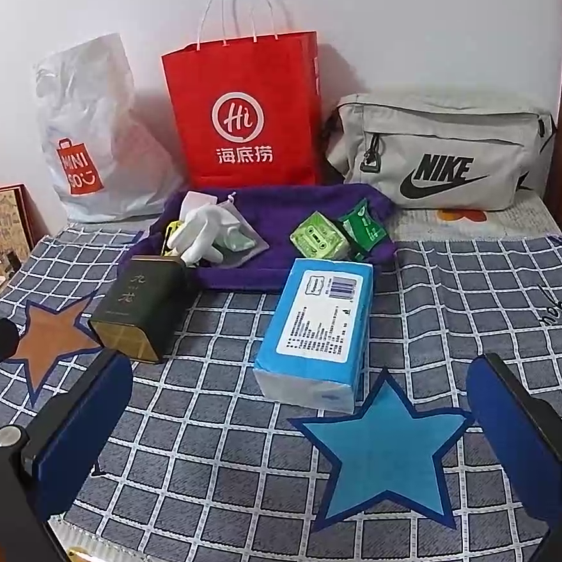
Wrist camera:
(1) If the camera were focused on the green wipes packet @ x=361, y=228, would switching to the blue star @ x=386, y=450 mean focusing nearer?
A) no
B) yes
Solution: B
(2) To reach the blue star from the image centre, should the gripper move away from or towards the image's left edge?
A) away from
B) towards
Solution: A
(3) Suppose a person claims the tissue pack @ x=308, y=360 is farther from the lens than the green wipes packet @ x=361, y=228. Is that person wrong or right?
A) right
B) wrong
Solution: B
